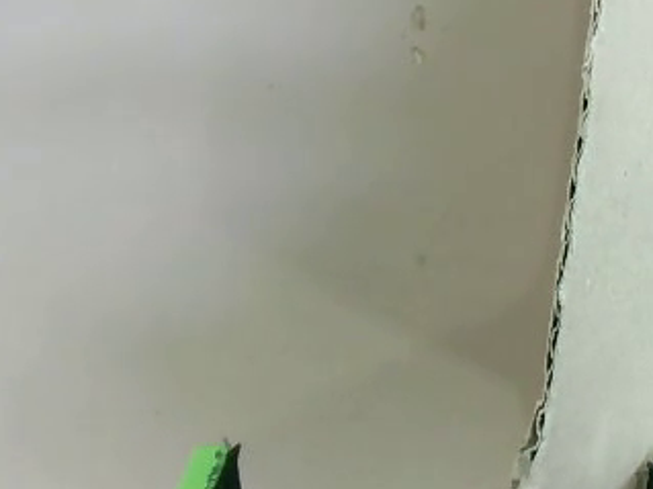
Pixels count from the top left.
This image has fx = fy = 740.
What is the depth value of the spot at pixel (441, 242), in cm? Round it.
28 cm

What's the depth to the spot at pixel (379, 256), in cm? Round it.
28 cm

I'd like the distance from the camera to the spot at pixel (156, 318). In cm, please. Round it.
28 cm

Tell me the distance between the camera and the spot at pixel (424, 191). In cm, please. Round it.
28 cm

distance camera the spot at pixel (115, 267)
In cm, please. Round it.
28 cm

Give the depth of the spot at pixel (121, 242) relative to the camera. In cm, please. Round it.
28 cm

